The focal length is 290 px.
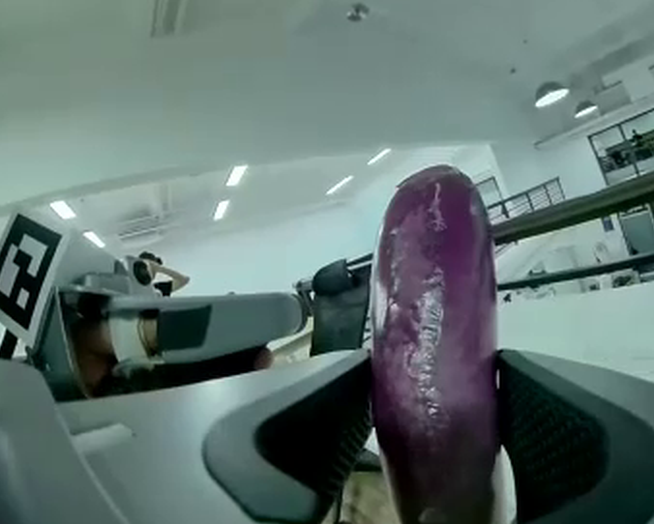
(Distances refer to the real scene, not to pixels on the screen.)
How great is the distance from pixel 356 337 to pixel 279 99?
98.36 inches

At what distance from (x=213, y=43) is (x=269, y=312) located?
325.4cm

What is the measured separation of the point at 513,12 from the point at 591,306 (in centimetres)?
413.0

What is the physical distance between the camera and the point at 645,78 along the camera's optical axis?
265.3 centimetres

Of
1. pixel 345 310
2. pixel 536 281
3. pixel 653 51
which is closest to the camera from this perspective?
pixel 536 281

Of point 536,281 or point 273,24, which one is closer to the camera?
point 536,281

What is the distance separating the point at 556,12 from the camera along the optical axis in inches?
89.08

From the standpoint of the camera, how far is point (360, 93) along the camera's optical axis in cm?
315.1

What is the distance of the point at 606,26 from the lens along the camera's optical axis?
7.380 ft

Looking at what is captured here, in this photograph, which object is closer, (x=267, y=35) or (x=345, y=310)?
(x=345, y=310)

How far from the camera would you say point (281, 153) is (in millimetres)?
2998

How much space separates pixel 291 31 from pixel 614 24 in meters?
5.111

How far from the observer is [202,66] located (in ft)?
8.127

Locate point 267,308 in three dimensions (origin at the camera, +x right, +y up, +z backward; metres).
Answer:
(-0.032, -0.025, -0.168)

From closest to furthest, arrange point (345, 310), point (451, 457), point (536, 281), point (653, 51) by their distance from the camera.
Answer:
point (451, 457) < point (536, 281) < point (345, 310) < point (653, 51)

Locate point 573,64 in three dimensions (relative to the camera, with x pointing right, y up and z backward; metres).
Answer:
(4.258, 3.644, -3.254)

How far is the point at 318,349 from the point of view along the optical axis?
5.783ft

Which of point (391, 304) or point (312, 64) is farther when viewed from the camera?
point (312, 64)

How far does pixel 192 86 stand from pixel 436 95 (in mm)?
3116

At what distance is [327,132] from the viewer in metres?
3.144

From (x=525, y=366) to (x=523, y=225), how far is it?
0.920 meters

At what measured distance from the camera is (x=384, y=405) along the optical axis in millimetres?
100

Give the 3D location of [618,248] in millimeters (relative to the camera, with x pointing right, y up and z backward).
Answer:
(7218, 54, -4988)
